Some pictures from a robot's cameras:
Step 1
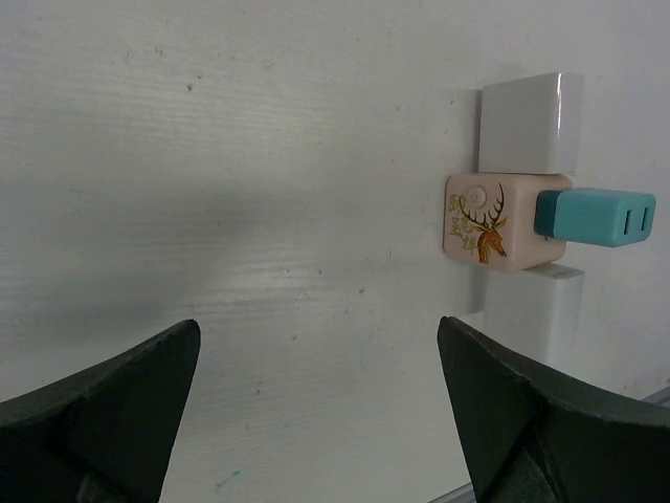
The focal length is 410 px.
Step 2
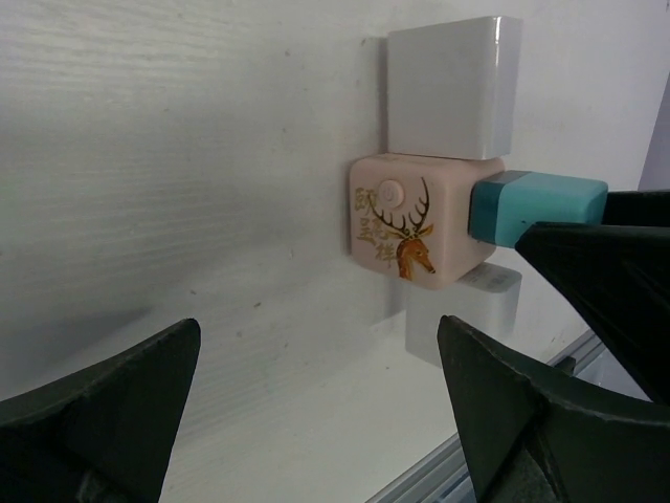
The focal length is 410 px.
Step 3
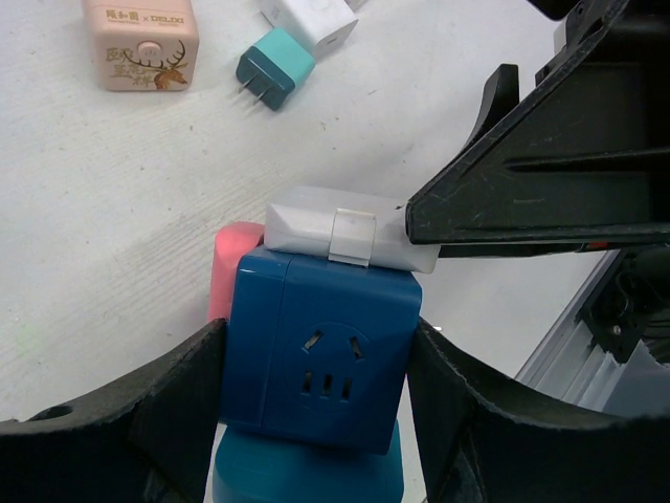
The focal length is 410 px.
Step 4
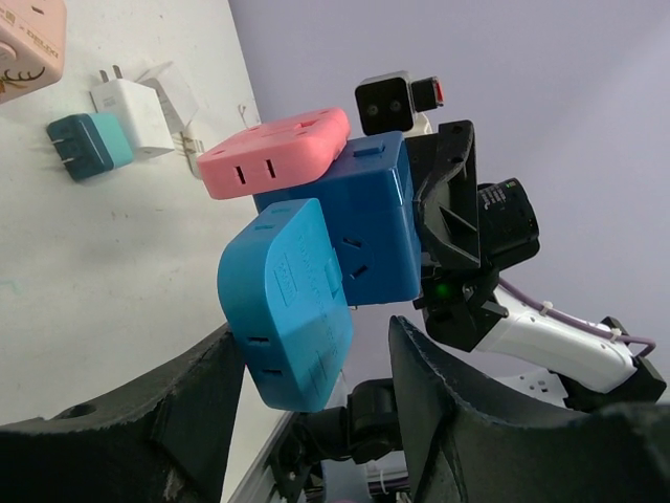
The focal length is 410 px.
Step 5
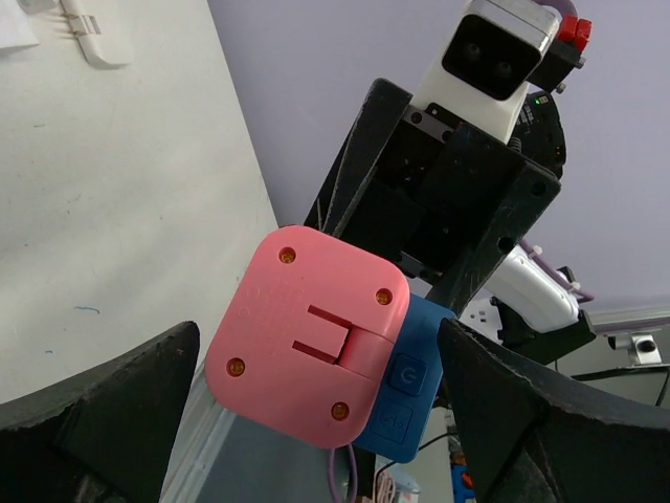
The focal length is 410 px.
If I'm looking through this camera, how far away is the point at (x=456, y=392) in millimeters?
125
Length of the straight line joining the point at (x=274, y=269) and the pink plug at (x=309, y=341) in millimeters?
26
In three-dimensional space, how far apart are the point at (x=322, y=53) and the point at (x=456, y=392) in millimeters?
669
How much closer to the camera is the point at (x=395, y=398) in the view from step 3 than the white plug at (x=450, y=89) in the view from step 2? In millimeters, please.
45
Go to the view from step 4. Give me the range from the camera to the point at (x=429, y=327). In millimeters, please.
380
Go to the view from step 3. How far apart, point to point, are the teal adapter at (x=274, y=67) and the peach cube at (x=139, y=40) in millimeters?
91
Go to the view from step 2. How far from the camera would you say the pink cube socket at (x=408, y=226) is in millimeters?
180
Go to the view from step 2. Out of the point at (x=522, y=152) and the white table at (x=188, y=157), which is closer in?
white table at (x=188, y=157)
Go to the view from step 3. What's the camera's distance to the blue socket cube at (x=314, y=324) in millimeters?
126
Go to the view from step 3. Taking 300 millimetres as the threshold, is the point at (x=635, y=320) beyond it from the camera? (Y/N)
Y
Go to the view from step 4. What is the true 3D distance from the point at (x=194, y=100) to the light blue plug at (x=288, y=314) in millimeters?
402
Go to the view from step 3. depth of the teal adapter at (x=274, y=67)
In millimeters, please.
286
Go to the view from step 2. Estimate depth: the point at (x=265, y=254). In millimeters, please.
187
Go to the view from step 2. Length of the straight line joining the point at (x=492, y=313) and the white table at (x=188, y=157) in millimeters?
153
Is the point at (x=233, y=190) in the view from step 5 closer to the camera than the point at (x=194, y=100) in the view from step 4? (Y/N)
N
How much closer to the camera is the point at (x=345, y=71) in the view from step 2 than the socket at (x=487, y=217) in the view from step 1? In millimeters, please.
54
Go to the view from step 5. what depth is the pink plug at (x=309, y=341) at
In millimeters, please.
133
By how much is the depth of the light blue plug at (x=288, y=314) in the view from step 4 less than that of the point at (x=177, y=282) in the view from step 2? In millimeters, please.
43
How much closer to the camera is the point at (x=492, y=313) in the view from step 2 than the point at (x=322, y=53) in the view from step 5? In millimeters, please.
478
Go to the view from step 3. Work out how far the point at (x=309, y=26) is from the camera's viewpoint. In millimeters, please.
303
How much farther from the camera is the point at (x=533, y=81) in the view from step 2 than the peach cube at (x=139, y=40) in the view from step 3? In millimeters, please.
79
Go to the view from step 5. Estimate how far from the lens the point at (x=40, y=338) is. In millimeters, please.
282
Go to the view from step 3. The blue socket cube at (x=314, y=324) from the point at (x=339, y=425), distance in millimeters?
34
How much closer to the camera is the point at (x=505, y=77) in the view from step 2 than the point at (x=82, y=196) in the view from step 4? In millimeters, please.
123
